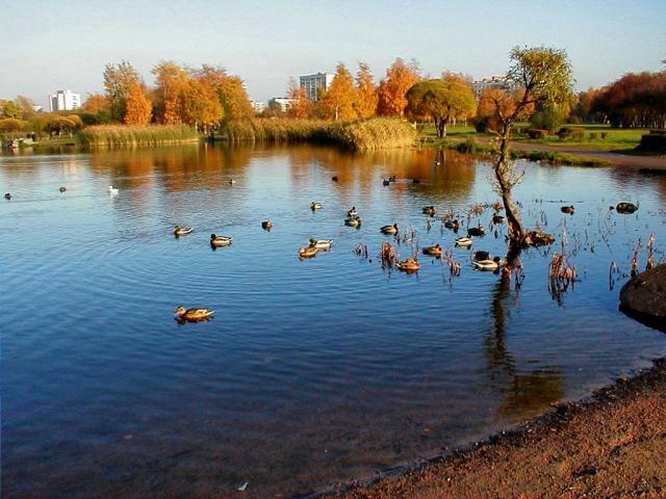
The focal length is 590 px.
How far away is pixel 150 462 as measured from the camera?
28.6 ft

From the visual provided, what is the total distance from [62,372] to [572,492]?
32.0ft

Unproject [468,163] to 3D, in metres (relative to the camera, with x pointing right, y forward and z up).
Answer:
(11.61, 50.47, 7.34)

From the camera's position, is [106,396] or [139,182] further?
[139,182]

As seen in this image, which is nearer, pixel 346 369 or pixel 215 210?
pixel 346 369

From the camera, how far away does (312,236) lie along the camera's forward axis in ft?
79.0

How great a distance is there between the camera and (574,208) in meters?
28.7

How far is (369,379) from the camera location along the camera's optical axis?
11375 millimetres

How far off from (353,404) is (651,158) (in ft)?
151

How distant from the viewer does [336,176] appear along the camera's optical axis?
42406mm

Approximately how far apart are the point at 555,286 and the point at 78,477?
522 inches

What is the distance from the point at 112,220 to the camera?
93.0ft

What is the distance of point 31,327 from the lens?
14.6 metres

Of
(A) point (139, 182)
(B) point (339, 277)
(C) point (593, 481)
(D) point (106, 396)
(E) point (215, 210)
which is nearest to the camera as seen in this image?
(C) point (593, 481)

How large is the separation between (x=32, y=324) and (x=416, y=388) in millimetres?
9932

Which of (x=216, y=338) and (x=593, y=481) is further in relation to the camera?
(x=216, y=338)

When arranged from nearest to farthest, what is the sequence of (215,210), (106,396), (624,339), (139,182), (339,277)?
1. (106,396)
2. (624,339)
3. (339,277)
4. (215,210)
5. (139,182)

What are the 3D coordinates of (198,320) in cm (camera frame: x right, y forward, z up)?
(-334, 1466, -177)

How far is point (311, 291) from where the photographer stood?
16.9 metres

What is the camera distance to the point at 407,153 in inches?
2413

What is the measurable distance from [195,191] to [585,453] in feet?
108

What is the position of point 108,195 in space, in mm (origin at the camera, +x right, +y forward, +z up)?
(-13886, 36562, 3318)

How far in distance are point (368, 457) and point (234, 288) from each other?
31.3ft
